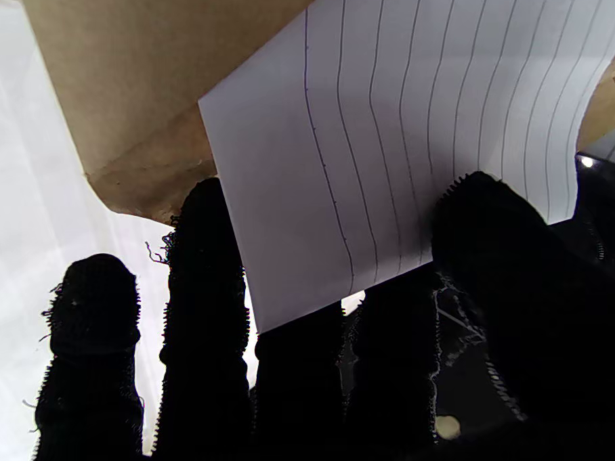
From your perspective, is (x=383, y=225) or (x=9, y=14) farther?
(x=9, y=14)

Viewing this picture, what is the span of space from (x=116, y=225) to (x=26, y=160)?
0.409 ft

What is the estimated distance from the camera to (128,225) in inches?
17.99

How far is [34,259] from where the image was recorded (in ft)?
1.276

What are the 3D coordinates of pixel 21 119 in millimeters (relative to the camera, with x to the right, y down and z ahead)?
(-275, -107, 331)

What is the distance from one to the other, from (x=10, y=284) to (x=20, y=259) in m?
0.032

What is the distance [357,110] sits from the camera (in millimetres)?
86

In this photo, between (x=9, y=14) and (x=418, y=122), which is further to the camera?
(x=9, y=14)

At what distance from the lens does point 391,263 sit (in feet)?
0.329

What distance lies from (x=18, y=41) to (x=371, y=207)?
1.259 ft

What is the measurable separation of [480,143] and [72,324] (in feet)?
0.358

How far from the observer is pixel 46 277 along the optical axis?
0.408 meters

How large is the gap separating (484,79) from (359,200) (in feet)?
0.141

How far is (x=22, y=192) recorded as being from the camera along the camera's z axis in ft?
1.163

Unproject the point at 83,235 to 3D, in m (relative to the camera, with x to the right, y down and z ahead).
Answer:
(-0.268, 0.006, 0.420)

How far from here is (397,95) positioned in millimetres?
88

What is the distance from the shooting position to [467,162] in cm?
10.1

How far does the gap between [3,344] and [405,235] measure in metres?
0.505

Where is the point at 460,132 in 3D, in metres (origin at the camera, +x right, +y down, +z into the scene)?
(0.038, -0.025, 0.098)

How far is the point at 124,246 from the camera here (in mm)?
466

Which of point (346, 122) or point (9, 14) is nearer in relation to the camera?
point (346, 122)
